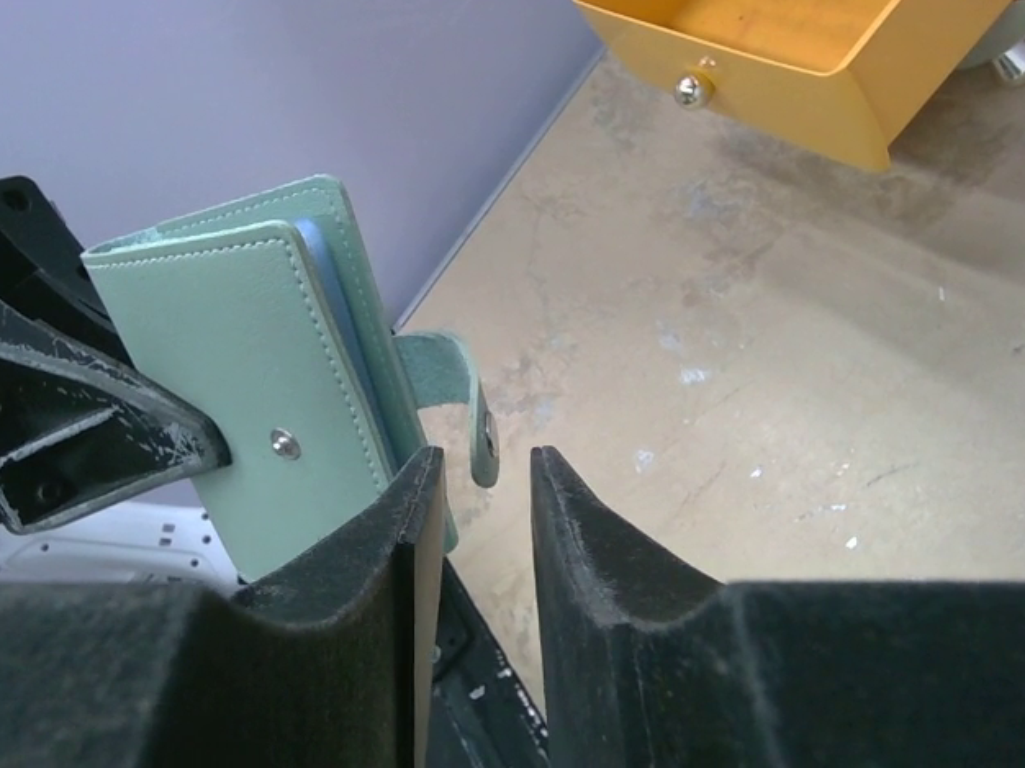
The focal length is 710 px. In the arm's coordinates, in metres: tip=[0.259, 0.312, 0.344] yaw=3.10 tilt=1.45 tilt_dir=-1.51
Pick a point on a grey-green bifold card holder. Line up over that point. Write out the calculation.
Grey-green bifold card holder: at (213, 292)
Spot straight below the gripper: (906, 653)
Error right in the picture ≈ -0.041 m
Error up in the picture ≈ 0.037 m
Picture right, in the arm's axes = (cos(yaw), sin(yaw)) = (cos(3.10), sin(3.10)) = (-0.999, 0.042)
Picture up, in the arm's axes = (-sin(yaw), cos(yaw)) = (-0.042, -0.999)
Move = error right · picture right + error up · picture up = -0.041 · (-0.999, 0.042) + 0.037 · (-0.042, -0.999) = (0.039, -0.039) m
Goal = tip + move = (0.259, 0.312) + (0.039, -0.039) = (0.298, 0.273) m
Length of the move = √(0.039² + (-0.039)²) = 0.055 m
Lined up already (within 0.02 m)? 0.055 ≥ 0.02, so no
